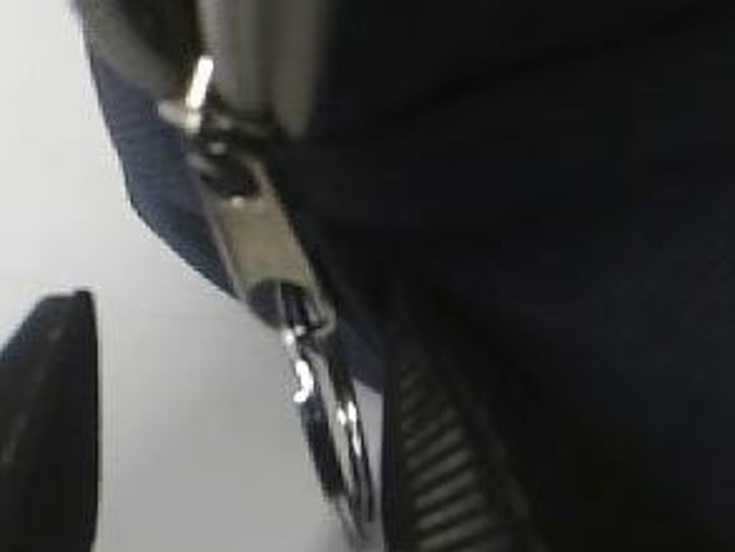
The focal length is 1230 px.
Q: please estimate depth for the point at (244, 397)
Give it in millimeters. Return JSON.
A: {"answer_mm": 199}
Q: 200 mm — is the point at (119, 1) closer than that to the camera? Return JSON.
A: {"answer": true}
Q: Find the distance between the point at (284, 274) and the camera. Give it in millimeters. Return JSON.
A: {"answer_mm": 114}
Q: Given the point at (109, 244) and the point at (284, 63), return the one closer to the camera. Return JSON.
A: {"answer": "point at (284, 63)"}
Q: The point at (109, 244) and the point at (71, 390): distance, in millimeters? Return JSON.
A: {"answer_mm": 127}
Q: Tell me the distance from the viewpoint to the point at (598, 518). Give it in millimeters. Return JSON.
A: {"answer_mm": 83}
Q: Could you estimate how far the point at (71, 390) is from the camera, in millimeters? Return JSON.
A: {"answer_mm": 101}
Q: I'm wondering how far the point at (284, 63) is from the point at (119, 1). Give it in millimeters. Return JSON.
A: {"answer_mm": 13}
